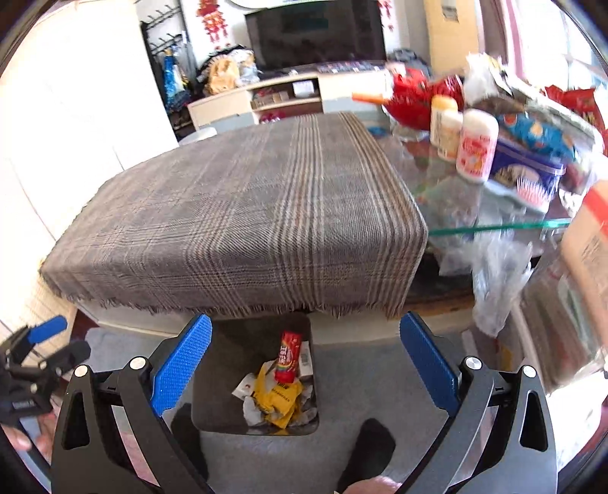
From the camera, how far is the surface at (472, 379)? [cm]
5.4 cm
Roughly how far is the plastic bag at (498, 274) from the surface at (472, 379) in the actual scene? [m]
0.282 m
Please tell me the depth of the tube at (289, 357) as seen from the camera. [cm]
36.6 cm
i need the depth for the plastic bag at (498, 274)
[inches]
9.4 in
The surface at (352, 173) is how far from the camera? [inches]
12.8 in
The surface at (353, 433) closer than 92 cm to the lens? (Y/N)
Y
